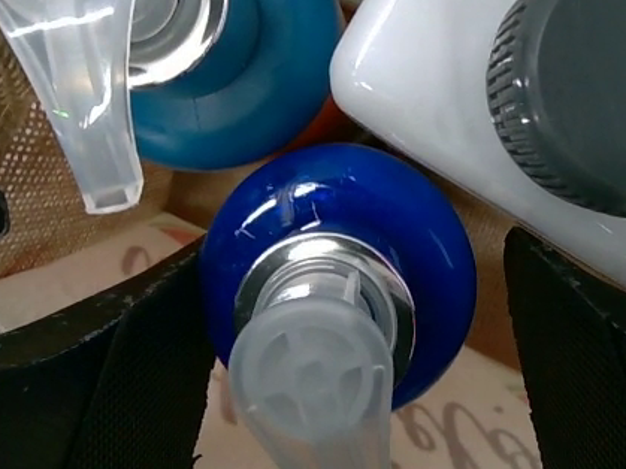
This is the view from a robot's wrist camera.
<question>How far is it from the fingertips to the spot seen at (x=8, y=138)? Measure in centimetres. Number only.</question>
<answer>8.4</answer>
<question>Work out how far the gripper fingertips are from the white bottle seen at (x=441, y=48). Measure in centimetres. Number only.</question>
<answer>7.4</answer>
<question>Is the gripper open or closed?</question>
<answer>The gripper is open, with its two black fingers spread apart.</answer>
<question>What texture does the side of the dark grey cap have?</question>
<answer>The side of the cap has a ridged texture.</answer>
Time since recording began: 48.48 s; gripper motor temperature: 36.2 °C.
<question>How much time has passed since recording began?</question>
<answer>48.48 s have passed since recording began.</answer>
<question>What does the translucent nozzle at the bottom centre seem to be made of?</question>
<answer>It seems to be made of plastic.</answer>
